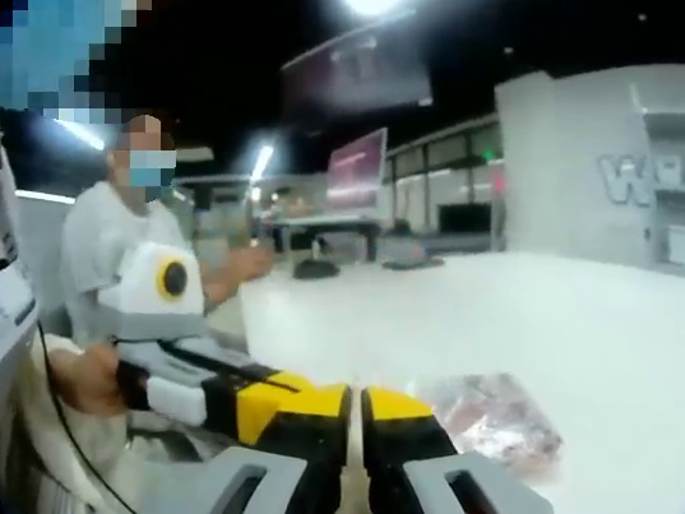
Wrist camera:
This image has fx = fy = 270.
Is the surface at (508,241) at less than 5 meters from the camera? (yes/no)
yes
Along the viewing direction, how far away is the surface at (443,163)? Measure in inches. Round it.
around 167 inches
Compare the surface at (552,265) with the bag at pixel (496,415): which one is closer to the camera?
the bag at pixel (496,415)
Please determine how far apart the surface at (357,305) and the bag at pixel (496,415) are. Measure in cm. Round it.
around 26 centimeters
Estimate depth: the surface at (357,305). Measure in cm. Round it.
around 37 centimeters
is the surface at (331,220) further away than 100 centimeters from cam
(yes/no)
no
